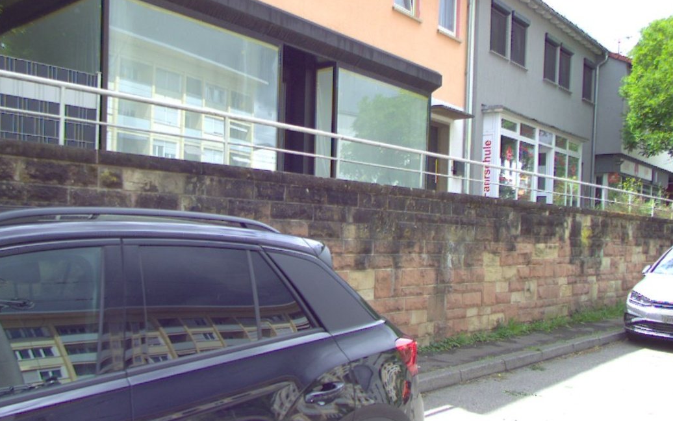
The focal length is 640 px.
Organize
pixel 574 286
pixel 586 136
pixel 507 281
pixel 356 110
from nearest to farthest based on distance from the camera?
pixel 507 281 → pixel 574 286 → pixel 356 110 → pixel 586 136

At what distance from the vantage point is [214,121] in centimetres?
1022

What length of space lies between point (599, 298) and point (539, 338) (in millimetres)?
3529

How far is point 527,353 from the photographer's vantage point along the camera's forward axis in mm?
8089

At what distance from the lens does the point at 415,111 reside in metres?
14.1

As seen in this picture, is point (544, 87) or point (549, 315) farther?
point (544, 87)

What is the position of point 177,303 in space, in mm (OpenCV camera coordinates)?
(-751, 423, 2959)

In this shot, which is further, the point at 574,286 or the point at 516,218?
the point at 574,286

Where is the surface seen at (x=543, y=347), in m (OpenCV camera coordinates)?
(2.49, 1.65, 8.46)

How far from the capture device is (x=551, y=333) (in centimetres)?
966

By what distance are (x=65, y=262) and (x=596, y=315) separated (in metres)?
11.4

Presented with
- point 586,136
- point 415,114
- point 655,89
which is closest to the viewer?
point 415,114

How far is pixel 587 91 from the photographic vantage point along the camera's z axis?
24.7 m

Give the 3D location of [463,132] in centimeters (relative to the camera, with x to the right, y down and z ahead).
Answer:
(304, -184, 1694)

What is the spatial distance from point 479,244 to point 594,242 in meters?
4.17

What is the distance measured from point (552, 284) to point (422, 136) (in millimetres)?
4690

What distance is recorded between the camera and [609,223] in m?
12.7

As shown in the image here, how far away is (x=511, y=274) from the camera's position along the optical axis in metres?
9.60

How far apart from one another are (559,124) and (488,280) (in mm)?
12697

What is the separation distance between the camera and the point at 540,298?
33.9 ft

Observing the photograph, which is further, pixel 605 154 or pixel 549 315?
pixel 605 154

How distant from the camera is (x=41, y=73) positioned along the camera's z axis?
166 inches

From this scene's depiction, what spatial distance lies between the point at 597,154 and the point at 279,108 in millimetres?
17860
